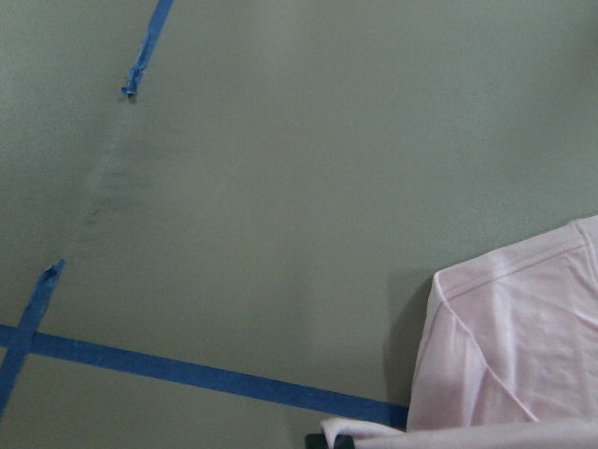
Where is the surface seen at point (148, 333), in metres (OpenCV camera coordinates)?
(-0.076, 0.053, 0.218)

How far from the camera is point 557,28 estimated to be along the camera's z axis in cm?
31.8

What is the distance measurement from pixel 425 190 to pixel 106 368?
0.648 ft

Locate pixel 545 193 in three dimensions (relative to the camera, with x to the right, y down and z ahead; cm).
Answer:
(15.0, -2.1, 26.4)

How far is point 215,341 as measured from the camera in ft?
0.72

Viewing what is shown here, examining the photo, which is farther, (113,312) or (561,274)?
(561,274)

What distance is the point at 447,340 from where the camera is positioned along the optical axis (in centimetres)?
22.4

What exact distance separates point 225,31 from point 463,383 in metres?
0.26

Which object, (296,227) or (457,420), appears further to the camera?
(296,227)

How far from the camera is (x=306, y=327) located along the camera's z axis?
225mm

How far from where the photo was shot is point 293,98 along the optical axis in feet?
0.91

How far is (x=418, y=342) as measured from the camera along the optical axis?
225mm

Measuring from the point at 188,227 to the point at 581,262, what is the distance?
22.4 centimetres

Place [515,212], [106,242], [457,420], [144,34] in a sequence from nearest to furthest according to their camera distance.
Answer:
1. [457,420]
2. [106,242]
3. [515,212]
4. [144,34]

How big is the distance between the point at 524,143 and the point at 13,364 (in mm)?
314

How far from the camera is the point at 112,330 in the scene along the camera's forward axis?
8.57 inches

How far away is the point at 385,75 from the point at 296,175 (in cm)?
9.8

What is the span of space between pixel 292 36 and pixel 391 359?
0.22 metres

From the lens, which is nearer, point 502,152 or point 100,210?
point 100,210

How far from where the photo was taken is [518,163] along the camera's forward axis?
0.889 feet

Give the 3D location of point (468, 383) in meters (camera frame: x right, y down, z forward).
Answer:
(0.084, 0.077, 0.215)

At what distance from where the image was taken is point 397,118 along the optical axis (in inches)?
10.93

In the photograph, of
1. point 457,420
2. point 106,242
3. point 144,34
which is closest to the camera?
point 457,420
